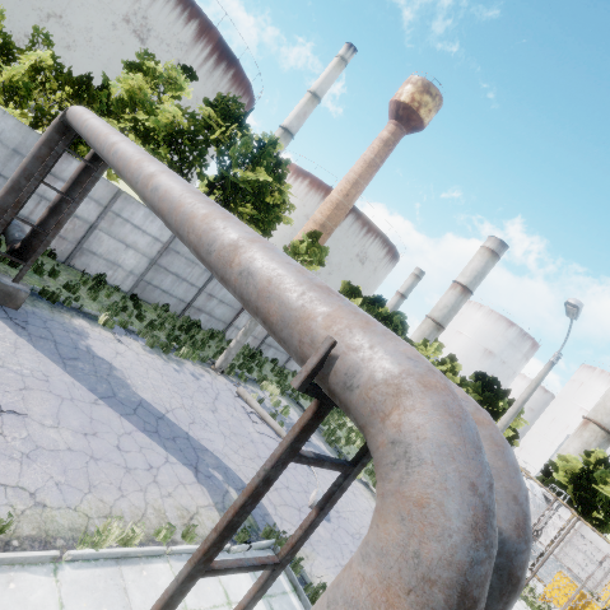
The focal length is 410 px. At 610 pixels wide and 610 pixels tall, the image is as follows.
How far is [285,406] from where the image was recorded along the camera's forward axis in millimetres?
18536

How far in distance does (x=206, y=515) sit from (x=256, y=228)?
15.0 m

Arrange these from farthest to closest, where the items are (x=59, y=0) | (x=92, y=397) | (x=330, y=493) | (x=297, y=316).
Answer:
(x=59, y=0)
(x=92, y=397)
(x=330, y=493)
(x=297, y=316)

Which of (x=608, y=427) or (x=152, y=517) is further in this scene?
(x=608, y=427)

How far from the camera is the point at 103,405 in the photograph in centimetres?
985

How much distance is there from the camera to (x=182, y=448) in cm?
1059

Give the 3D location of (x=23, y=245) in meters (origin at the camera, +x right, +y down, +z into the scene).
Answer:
(-7.47, -1.60, 10.68)

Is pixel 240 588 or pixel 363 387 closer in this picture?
pixel 363 387

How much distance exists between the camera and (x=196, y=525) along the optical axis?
790 cm

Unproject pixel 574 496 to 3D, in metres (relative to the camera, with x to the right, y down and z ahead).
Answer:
(24.00, 16.94, 37.20)

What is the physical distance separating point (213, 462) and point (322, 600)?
9.69m

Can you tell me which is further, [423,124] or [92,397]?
[423,124]

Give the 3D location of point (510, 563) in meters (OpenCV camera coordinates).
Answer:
(1.24, 1.56, 2.54)

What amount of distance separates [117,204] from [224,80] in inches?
2832

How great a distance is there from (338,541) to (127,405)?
7065 mm

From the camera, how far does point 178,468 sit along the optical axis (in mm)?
9778

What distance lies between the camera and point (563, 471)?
38.5m

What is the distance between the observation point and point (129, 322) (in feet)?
47.8

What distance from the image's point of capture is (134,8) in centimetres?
6206

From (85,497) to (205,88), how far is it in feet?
267

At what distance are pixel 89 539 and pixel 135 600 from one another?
1131 millimetres

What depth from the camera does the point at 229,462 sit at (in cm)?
1162

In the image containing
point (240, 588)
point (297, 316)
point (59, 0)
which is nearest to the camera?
point (297, 316)
